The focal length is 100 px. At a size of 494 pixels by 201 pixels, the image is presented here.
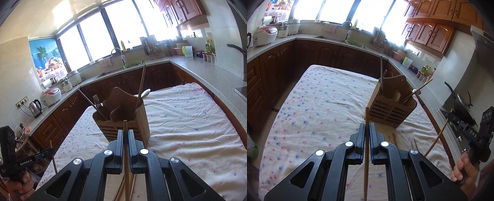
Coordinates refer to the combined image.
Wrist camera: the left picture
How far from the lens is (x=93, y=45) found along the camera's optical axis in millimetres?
1896

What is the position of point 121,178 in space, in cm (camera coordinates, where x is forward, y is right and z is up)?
(20.8, -0.5, -20.9)

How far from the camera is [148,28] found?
1538 mm

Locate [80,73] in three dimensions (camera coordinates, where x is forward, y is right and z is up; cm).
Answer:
(206.7, -96.0, 61.4)

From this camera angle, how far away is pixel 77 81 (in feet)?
5.96

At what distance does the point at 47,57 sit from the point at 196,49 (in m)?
2.80

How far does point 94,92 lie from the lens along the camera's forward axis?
1.56 meters

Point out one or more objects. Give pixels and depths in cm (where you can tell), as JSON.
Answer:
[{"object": "sink", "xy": [112, 70]}, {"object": "fork", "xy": [97, 100]}, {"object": "cloth", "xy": [195, 125], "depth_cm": 27.6}, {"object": "spoon", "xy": [145, 92], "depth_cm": 25.7}, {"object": "wooden utensil holder", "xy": [123, 118]}]

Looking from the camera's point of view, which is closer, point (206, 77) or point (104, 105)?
point (104, 105)

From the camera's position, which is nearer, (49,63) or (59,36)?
(49,63)

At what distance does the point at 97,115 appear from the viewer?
0.30 m

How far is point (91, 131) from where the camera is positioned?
0.46m

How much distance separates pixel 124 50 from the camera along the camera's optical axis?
1.66 m

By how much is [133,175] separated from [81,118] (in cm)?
51.0

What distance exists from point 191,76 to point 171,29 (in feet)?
3.97

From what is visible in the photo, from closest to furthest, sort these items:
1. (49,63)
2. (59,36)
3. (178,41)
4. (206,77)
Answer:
(206,77) → (178,41) → (49,63) → (59,36)

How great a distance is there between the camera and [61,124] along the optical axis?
1070 mm

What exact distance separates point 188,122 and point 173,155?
5.73 inches
